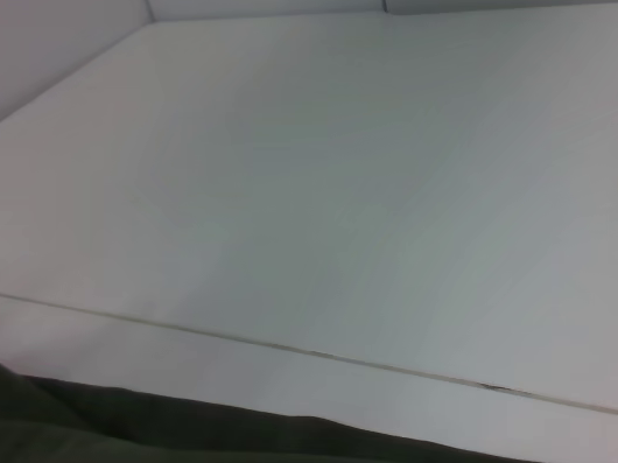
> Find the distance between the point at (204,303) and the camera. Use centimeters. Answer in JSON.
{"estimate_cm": 51}
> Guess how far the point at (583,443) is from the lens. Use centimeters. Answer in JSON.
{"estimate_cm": 35}
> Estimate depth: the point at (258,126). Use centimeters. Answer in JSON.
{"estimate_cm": 73}
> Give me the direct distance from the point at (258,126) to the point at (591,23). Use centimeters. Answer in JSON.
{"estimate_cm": 38}
